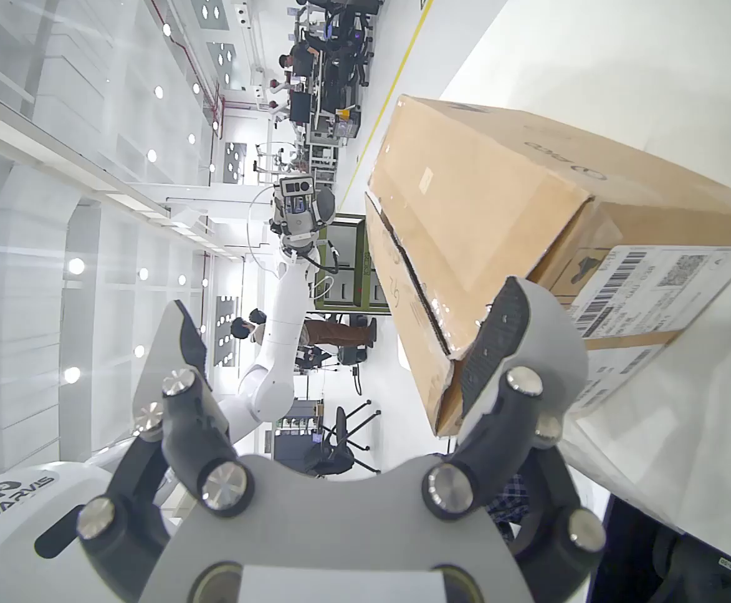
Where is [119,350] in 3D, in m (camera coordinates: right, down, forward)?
(-3.761, 0.756, 4.253)

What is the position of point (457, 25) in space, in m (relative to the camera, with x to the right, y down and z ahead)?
(0.542, -1.621, 1.597)

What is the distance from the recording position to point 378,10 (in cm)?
315.3

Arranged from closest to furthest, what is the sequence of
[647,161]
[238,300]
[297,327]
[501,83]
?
[647,161] → [501,83] → [297,327] → [238,300]

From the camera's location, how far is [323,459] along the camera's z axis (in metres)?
3.091

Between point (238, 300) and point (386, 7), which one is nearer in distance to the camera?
point (386, 7)

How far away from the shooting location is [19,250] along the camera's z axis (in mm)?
2904

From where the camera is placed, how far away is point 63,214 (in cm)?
339.1

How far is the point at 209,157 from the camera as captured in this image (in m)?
5.740

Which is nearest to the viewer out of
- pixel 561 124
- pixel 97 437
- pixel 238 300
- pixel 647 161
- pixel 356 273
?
pixel 647 161

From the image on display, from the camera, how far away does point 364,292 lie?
207.0 centimetres

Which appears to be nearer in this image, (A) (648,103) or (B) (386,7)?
(A) (648,103)

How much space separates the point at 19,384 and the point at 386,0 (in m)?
5.952

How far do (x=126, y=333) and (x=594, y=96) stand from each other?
576.6 cm

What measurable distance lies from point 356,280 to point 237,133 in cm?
540.3

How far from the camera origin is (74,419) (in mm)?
3607

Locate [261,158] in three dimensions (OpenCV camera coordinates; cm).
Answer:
(-211.7, -283.1, 560.0)

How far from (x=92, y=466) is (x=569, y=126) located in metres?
0.677

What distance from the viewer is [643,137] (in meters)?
0.235

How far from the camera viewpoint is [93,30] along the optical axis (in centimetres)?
308.3

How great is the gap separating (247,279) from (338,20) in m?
4.937

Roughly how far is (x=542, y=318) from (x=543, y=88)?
39.4 centimetres

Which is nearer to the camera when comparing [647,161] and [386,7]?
[647,161]
